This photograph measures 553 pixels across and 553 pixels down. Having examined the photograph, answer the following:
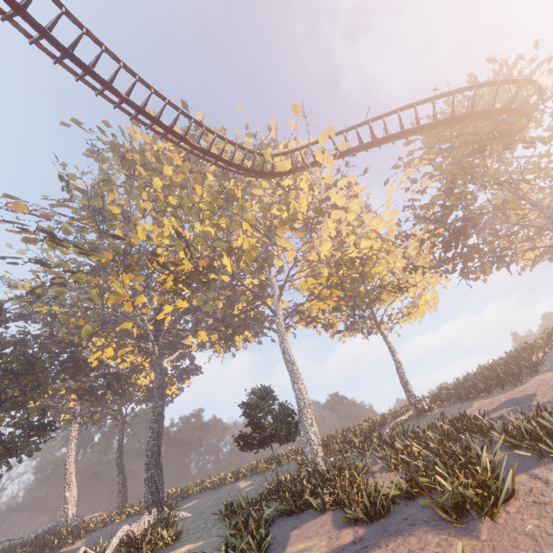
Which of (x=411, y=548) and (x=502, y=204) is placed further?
(x=502, y=204)

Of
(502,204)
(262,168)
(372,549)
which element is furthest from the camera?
(262,168)

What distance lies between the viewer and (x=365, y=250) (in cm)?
2856

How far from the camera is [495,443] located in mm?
10750

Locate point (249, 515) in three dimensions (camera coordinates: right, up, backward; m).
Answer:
(-1.25, -10.96, -12.69)

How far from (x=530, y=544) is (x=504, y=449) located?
5714mm

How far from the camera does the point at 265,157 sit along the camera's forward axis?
2017cm

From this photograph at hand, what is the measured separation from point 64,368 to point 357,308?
31.5 m

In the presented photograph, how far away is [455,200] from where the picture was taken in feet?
54.4

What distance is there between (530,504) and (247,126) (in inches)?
1119

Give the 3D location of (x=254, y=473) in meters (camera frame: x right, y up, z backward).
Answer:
(-2.04, -18.17, -25.56)

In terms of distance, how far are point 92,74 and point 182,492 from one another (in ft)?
114

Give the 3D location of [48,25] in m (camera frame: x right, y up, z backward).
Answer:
(-9.64, 10.62, -11.70)

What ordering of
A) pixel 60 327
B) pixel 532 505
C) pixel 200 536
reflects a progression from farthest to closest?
pixel 60 327
pixel 200 536
pixel 532 505

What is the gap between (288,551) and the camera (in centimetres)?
877

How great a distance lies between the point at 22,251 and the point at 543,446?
32.8 m

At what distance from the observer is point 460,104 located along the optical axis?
20.0 metres

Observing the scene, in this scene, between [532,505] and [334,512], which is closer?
[532,505]

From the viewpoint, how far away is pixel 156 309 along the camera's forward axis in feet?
95.9

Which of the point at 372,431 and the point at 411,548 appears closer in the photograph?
the point at 411,548

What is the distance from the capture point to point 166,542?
15.1 metres

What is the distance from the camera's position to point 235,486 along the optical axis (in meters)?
24.5

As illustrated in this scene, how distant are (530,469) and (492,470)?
154 centimetres
